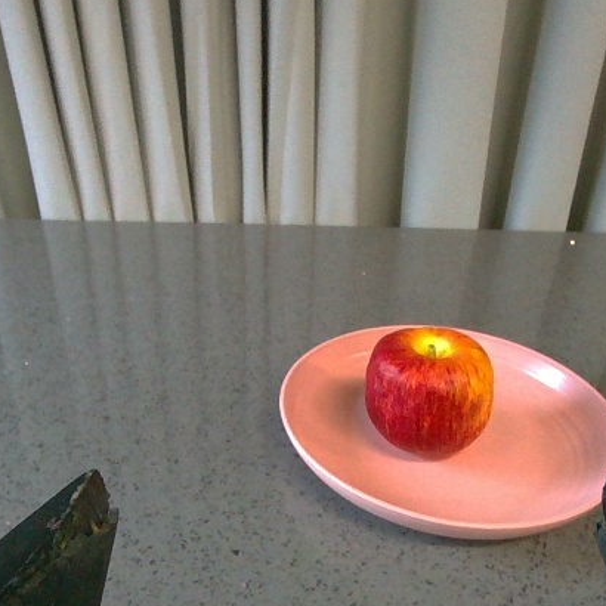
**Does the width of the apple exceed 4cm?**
Yes.

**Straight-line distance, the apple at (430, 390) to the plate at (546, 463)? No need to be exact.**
9cm.

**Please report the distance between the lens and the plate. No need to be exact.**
33cm.

